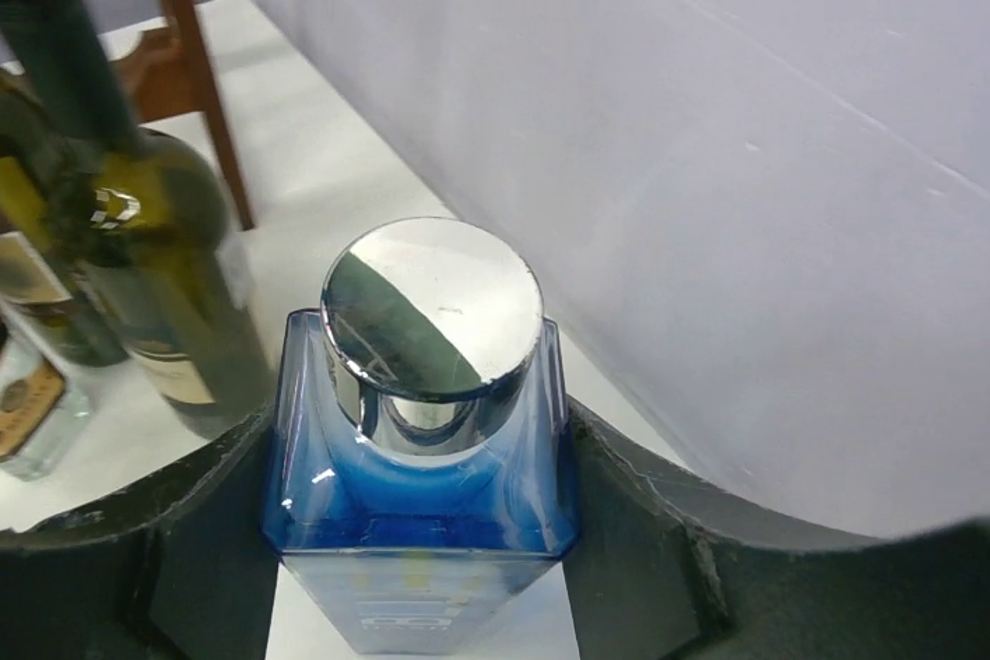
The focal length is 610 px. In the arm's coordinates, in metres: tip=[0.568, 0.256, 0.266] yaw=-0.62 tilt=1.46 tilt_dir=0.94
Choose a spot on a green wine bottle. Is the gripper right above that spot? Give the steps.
Green wine bottle: pixel (141, 217)
Spot straight below the gripper: (422, 405)
Gap right in the image ≈ -0.105 m
Gap up in the image ≈ 0.098 m
Image right, in the arm's axes = (cos(yaw), sin(yaw)) = (cos(-0.62), sin(-0.62)) = (0.814, -0.581)
Image up, in the arm's axes = (-sin(yaw), cos(yaw)) = (0.581, 0.814)
Move = gap right × image right + gap up × image up = -0.105 × (0.814, -0.581) + 0.098 × (0.581, 0.814) = (-0.029, 0.141) m
New position = tip + move = (0.568, 0.256) + (-0.029, 0.141) = (0.539, 0.397) m
Distance to move = √((-0.029)² + 0.141²) = 0.144 m
Lined up (within 0.02 m)? 0.144 ≥ 0.02, so no
